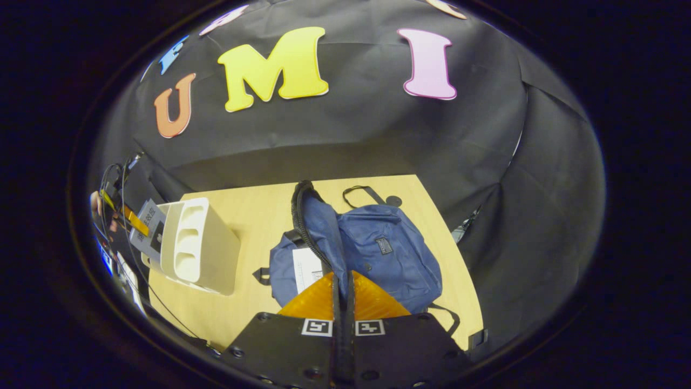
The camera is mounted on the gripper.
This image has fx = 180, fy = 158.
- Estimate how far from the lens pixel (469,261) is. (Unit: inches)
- roughly 35.6 inches
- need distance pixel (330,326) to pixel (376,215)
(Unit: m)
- roughly 0.426 meters
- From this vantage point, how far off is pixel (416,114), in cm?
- roughly 44.1 centimeters
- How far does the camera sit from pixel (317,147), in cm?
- roughly 55.8 centimeters
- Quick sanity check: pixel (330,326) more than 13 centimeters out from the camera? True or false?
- false
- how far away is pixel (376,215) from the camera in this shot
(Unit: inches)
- roughly 18.9 inches
